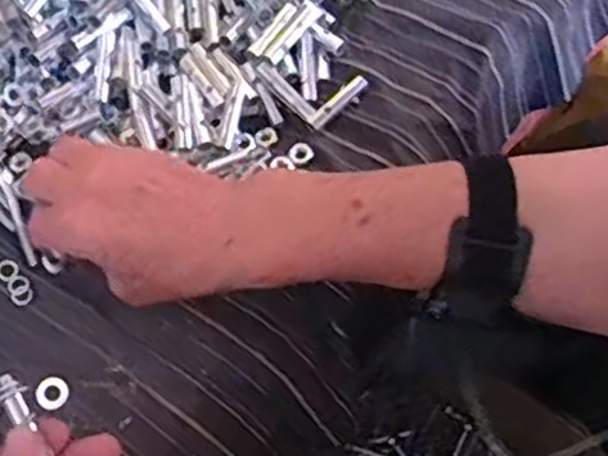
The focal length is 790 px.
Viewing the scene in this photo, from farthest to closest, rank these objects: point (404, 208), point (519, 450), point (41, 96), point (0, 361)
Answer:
point (519, 450) > point (41, 96) > point (0, 361) > point (404, 208)

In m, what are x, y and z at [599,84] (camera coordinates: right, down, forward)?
(0.284, -0.138, 0.769)

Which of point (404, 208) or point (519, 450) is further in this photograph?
point (519, 450)

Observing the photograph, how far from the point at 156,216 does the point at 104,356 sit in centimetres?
9.7

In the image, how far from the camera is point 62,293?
43.7cm

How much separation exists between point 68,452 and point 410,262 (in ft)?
0.598

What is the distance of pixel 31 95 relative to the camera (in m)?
0.473

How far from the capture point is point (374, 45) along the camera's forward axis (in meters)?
0.502

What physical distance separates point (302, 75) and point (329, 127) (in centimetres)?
3.7

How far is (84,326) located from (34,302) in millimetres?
34

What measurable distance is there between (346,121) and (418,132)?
44 mm

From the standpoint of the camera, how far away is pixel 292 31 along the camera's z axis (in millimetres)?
485

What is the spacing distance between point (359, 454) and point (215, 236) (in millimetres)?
509

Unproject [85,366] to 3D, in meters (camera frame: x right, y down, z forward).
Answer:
(-0.117, 0.075, 0.416)

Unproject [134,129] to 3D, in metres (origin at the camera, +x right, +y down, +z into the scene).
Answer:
(-0.100, -0.058, 0.465)

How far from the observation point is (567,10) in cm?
52.6

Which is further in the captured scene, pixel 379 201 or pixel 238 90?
pixel 238 90

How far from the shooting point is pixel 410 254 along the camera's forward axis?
1.197 ft

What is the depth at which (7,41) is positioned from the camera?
1.543 ft

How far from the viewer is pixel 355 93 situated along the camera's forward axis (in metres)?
0.475

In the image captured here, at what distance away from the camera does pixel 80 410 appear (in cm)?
40.5

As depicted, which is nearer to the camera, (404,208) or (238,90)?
(404,208)

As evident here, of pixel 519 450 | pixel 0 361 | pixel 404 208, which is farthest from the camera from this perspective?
pixel 519 450
